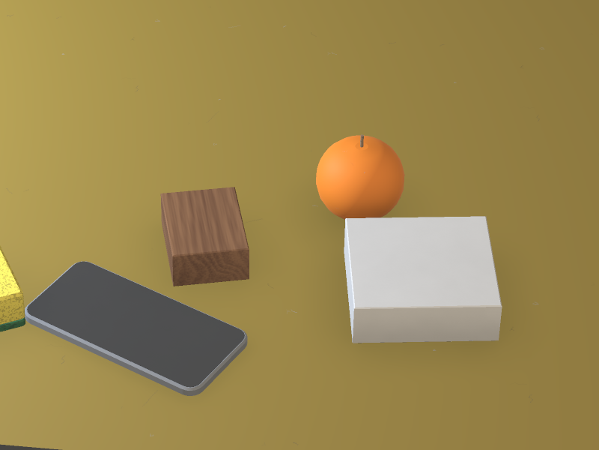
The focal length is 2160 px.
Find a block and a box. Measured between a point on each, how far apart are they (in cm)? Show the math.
Block: at (204, 236), depth ≈ 159.7 cm
Box: at (421, 280), depth ≈ 155.7 cm
Offset in the image plane ≈ 16.1 cm
Depth offset = 159.7 − 155.7 = 4.0 cm
Straight-line distance = √(offset in the image plane² + depth offset²) = √(16.1² + 4.0²) = 16.6 cm
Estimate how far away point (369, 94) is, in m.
1.791
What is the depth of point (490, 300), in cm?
154.2
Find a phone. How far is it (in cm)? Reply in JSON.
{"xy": [137, 328], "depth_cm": 155.1}
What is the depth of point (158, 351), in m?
1.532
